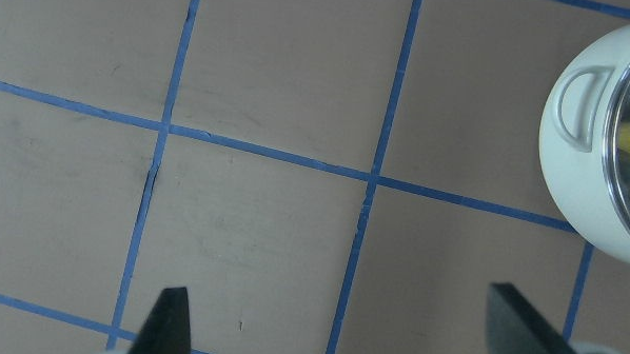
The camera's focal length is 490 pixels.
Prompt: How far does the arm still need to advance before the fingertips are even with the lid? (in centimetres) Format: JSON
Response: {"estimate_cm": 23.6}

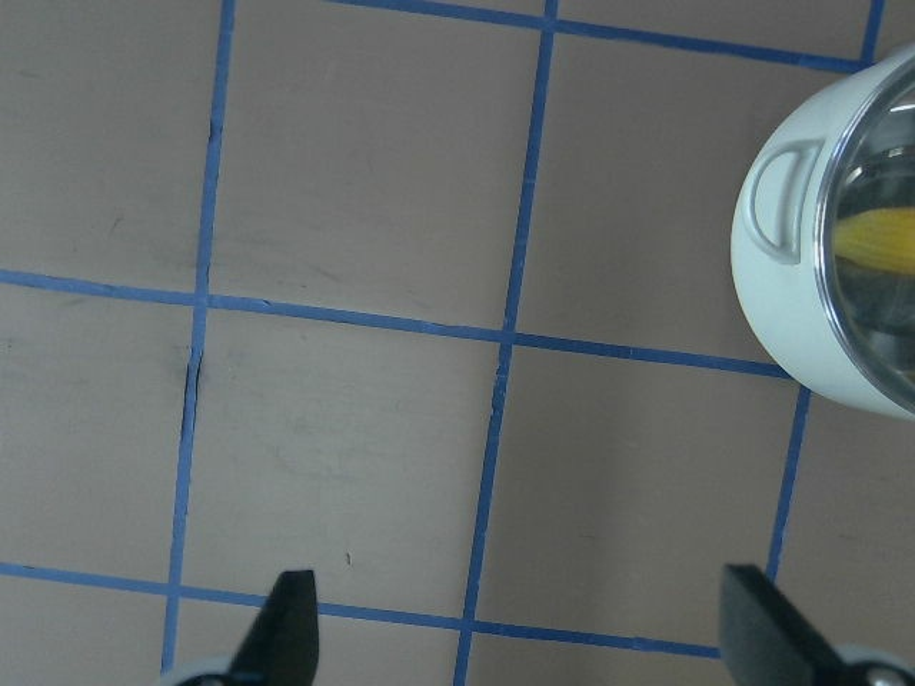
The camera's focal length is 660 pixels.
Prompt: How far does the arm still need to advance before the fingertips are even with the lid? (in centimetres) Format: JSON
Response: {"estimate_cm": 30.5}

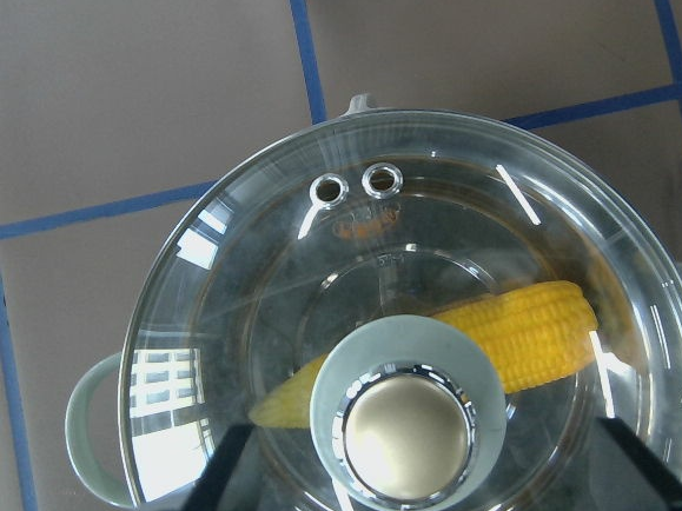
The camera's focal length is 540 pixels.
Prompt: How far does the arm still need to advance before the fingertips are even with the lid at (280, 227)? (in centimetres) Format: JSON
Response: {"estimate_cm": 10.6}

